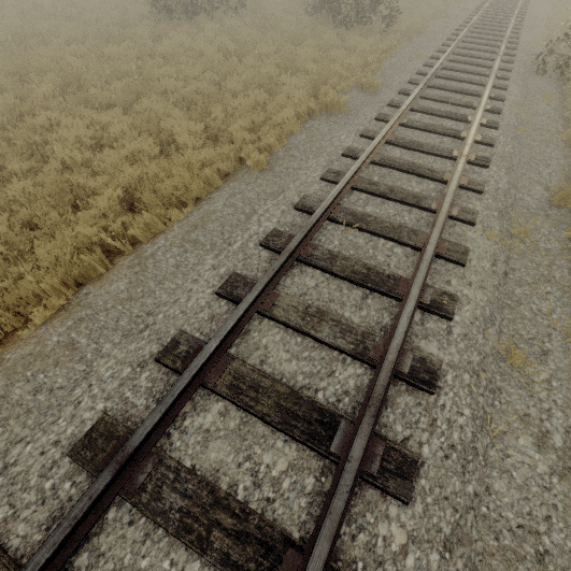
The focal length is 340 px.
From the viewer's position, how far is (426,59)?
36.7 ft

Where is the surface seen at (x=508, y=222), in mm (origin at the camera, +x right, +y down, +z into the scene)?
(3468, -998, 5382)

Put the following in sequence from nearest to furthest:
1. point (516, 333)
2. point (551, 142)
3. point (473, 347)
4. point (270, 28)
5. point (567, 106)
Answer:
point (473, 347)
point (516, 333)
point (551, 142)
point (567, 106)
point (270, 28)

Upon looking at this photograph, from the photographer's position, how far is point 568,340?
3.91 metres

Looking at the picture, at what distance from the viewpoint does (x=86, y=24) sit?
13.8m

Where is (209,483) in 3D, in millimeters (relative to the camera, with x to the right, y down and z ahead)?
(-584, 1504, 2660)

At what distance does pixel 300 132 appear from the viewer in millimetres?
7502

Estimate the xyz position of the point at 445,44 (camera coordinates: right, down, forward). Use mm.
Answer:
(5868, -8848, 12443)

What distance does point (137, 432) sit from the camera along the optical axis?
271cm

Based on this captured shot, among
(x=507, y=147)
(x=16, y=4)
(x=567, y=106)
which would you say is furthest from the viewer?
(x=16, y=4)

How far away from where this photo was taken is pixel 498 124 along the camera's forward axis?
7.59m

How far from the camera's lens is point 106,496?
8.36 ft

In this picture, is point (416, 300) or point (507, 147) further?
point (507, 147)

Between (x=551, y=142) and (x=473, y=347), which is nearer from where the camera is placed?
(x=473, y=347)

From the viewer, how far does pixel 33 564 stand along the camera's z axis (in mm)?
2164

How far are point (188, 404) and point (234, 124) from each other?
654 cm

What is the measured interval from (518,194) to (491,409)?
4403 mm

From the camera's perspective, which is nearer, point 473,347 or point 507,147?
point 473,347

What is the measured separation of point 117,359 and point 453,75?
1146 centimetres

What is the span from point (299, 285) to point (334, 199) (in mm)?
1807

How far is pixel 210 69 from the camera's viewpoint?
10591 mm

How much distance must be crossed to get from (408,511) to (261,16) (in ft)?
60.9

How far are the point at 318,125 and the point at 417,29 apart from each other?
11614 millimetres
